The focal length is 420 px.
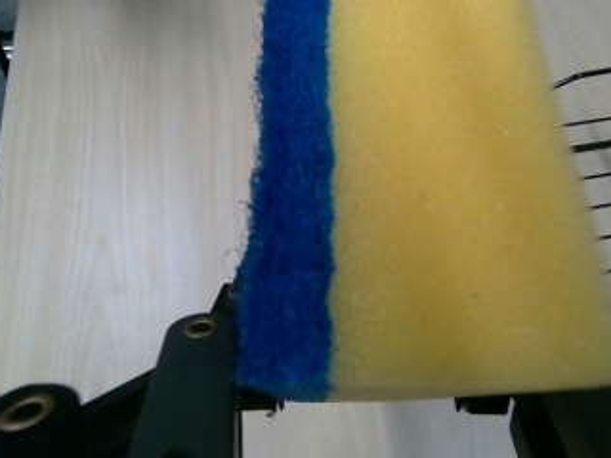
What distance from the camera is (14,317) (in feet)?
0.771

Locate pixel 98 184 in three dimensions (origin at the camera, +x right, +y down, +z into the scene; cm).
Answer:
(-13.2, -2.9, 26.7)

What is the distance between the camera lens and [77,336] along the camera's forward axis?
231 millimetres

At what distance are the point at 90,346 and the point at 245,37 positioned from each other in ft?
0.781

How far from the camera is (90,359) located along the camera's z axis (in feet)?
0.743

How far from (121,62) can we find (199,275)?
0.585ft

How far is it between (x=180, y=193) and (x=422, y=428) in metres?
0.195

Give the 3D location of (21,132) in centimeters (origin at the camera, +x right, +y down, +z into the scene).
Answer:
(-19.1, -6.5, 28.2)

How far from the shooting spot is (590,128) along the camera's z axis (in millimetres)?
279

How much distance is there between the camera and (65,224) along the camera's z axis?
0.842ft

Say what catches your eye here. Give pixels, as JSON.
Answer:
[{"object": "sponge", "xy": [447, 201]}]

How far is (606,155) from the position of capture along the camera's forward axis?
270 mm

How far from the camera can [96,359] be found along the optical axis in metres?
0.226

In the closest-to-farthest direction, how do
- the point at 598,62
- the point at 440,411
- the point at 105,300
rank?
1. the point at 440,411
2. the point at 105,300
3. the point at 598,62

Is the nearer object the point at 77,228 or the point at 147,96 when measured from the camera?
the point at 77,228

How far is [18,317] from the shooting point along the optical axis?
23.5 centimetres

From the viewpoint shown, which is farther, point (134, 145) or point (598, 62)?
point (598, 62)

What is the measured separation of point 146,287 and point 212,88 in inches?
5.77
